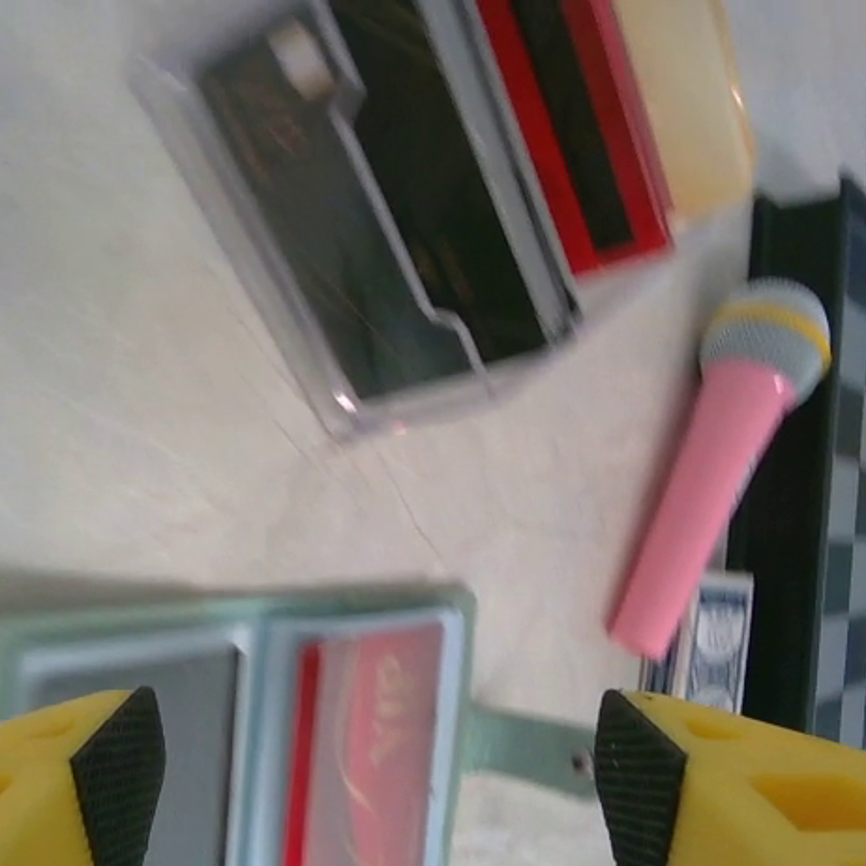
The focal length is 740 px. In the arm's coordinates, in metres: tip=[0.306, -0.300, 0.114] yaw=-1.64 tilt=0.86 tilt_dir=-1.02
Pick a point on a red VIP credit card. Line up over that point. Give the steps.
Red VIP credit card: at (366, 722)
Where the gripper would land: (83, 614)
Offset right in the picture ≈ 0.073 m
Offset up in the picture ≈ -0.039 m
Picture right, in the arm's axes = (cos(yaw), sin(yaw)) = (cos(-1.64), sin(-1.64)) = (-0.069, -0.998)
Picture up, in the arm's axes = (-sin(yaw), cos(yaw)) = (0.998, -0.069)
Move = offset right × picture right + offset up × picture up = 0.073 × (-0.069, -0.998) + (-0.039) × (0.998, -0.069) = (-0.044, -0.070) m
Goal = tip + move = (0.306, -0.300) + (-0.044, -0.070) = (0.262, -0.370) m
Length of the move = √((-0.044)² + (-0.070)²) = 0.083 m
Lined up to begin with (within 0.02 m)? 0.083 ≥ 0.02, so no
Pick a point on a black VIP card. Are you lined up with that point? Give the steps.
Black VIP card: at (278, 94)
Where the gripper would land: (83, 614)
Offset right in the picture ≈ 0.031 m
Offset up in the picture ≈ 0.113 m
Picture right, in the arm's axes = (cos(yaw), sin(yaw)) = (cos(-1.64), sin(-1.64)) = (-0.069, -0.998)
Picture up, in the arm's axes = (-sin(yaw), cos(yaw)) = (0.998, -0.069)
Move = offset right × picture right + offset up × picture up = 0.031 × (-0.069, -0.998) + 0.113 × (0.998, -0.069) = (0.111, -0.039) m
Goal = tip + move = (0.306, -0.300) + (0.111, -0.039) = (0.417, -0.339) m
Length of the move = √(0.111² + (-0.039)²) = 0.118 m
Lined up (within 0.02 m)? 0.118 ≥ 0.02, so no
